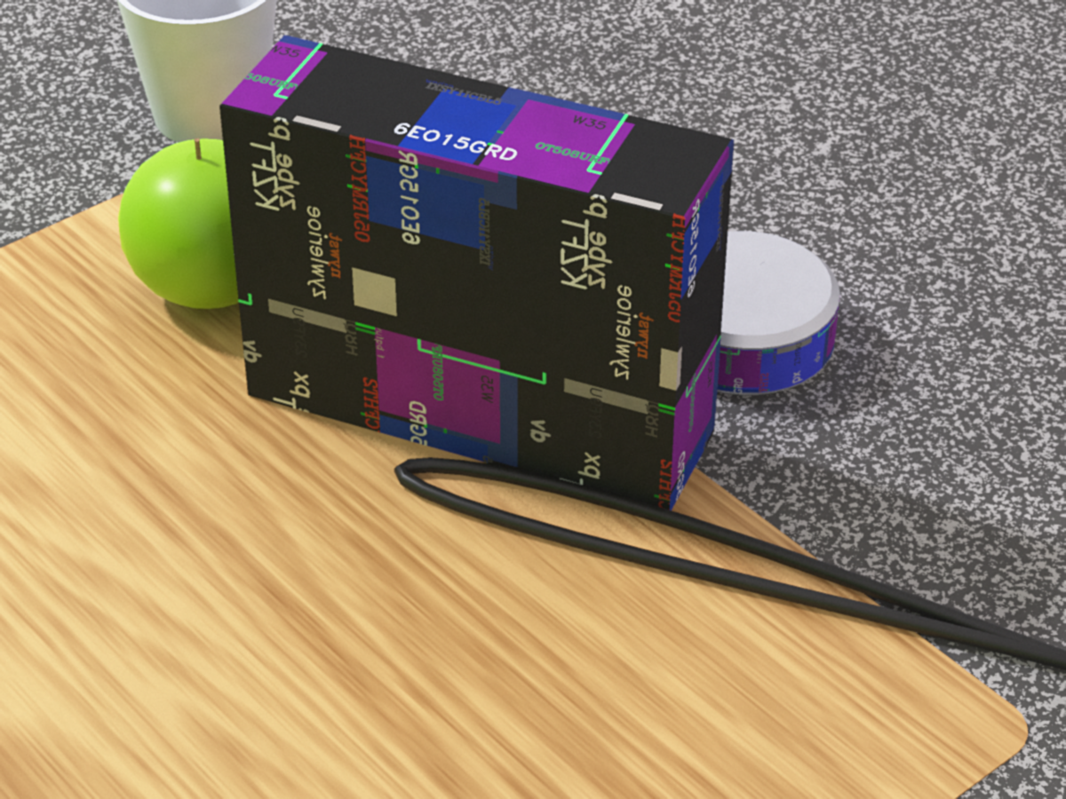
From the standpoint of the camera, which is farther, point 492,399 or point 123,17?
point 123,17

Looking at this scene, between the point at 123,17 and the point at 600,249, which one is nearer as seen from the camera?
the point at 600,249

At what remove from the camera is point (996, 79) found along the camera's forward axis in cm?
128.5

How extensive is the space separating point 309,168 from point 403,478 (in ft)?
0.47

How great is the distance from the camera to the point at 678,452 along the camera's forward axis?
101.3cm

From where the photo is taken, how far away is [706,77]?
1285mm

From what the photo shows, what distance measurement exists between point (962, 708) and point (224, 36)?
1.638ft

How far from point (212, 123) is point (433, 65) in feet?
0.44

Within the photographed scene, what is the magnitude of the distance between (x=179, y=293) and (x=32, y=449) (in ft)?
0.33

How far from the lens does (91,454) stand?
105.5 centimetres

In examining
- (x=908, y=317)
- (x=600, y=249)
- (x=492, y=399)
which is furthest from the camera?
(x=908, y=317)

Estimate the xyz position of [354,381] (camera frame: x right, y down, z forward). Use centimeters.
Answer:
(-7.7, -0.8, 105.2)

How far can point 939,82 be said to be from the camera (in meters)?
1.28

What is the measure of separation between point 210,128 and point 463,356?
0.907ft

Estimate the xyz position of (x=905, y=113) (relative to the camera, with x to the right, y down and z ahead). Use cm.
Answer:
(19.4, -14.9, 126.0)

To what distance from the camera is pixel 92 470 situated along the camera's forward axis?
104.8 cm

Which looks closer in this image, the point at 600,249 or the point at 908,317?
the point at 600,249

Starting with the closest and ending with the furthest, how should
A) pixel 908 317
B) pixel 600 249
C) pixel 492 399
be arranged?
pixel 600 249, pixel 492 399, pixel 908 317

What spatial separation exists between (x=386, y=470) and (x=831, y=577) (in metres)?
0.20

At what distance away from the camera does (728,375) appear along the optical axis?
1.08 metres

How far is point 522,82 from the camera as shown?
128.2 cm

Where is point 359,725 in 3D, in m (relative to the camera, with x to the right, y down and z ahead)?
(-0.067, 0.126, 0.937)

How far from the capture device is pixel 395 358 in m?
1.03
